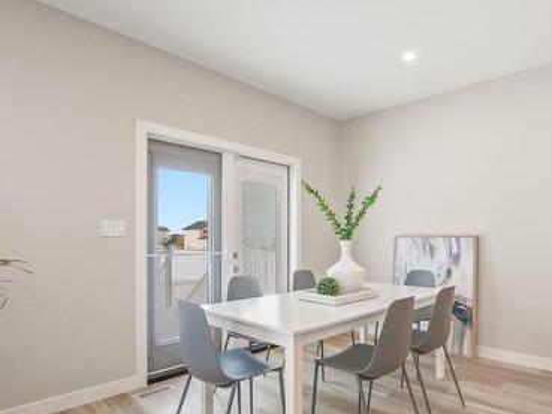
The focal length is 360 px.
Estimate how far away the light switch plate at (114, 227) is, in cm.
254.1
